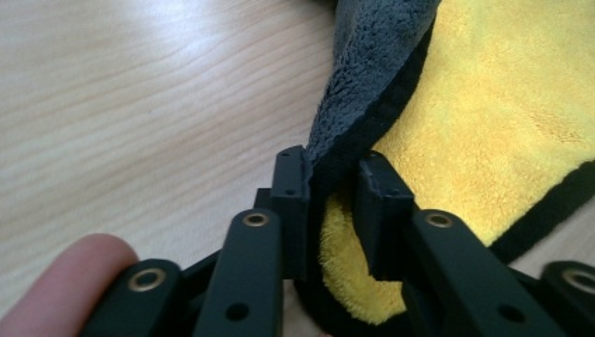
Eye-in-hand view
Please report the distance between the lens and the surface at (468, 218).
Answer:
0.108 m
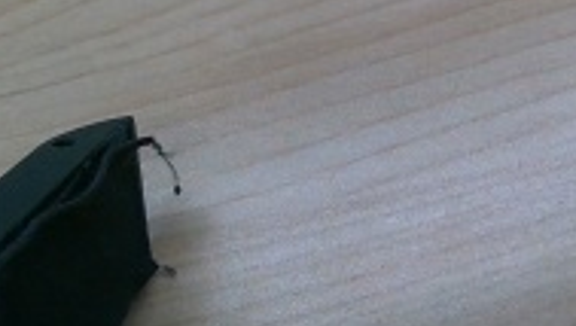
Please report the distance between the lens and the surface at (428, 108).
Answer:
0.109 m
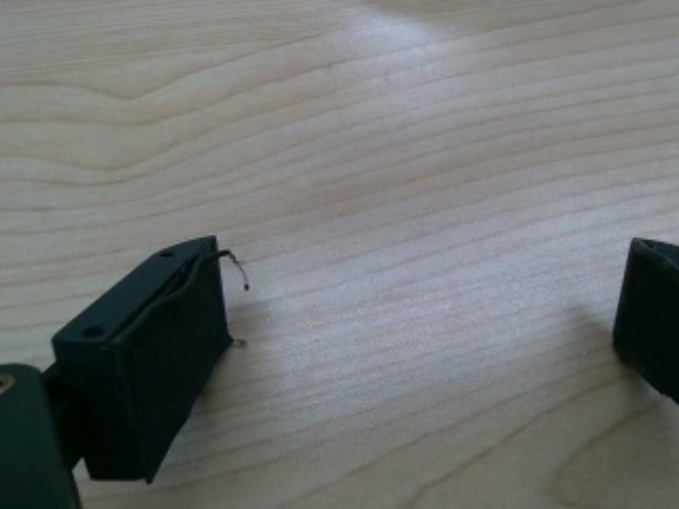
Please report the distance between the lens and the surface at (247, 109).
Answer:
0.131 m
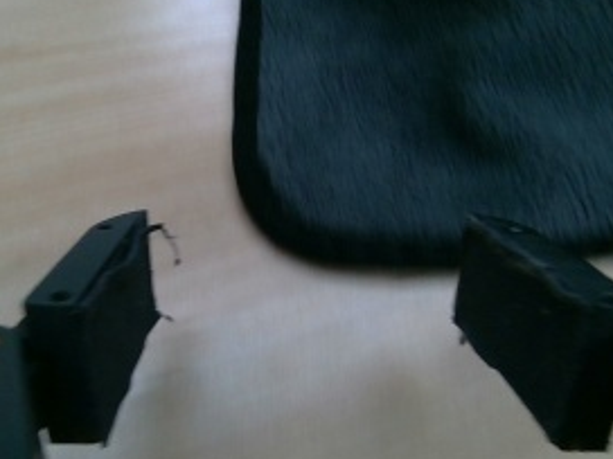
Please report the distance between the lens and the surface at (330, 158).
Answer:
0.155 m
